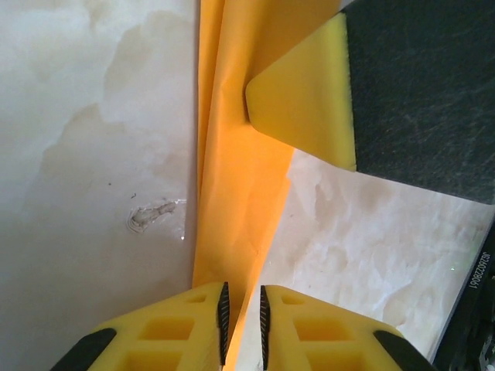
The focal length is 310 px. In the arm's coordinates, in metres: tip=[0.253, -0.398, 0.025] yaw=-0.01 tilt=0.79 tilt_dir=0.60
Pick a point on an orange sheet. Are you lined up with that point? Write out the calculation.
Orange sheet: at (244, 34)
Going straight down, the gripper lands at: (228, 291)
Error right in the picture ≈ 0.001 m
Error up in the picture ≈ 0.082 m
Picture right, in the arm's axes = (cos(yaw), sin(yaw)) = (cos(-0.01), sin(-0.01)) = (1.000, -0.010)
Picture up, in the arm's axes = (-sin(yaw), cos(yaw)) = (0.010, 1.000)
Move = error right · picture right + error up · picture up = 0.001 · (1.000, -0.010) + 0.082 · (0.010, 1.000) = (0.002, 0.082) m
Goal = tip + move = (0.253, -0.398) + (0.002, 0.082) = (0.255, -0.316) m
Length of the move = √(0.002² + 0.082²) = 0.082 m
Lined up (within 0.02 m)? 0.082 ≥ 0.02, so no
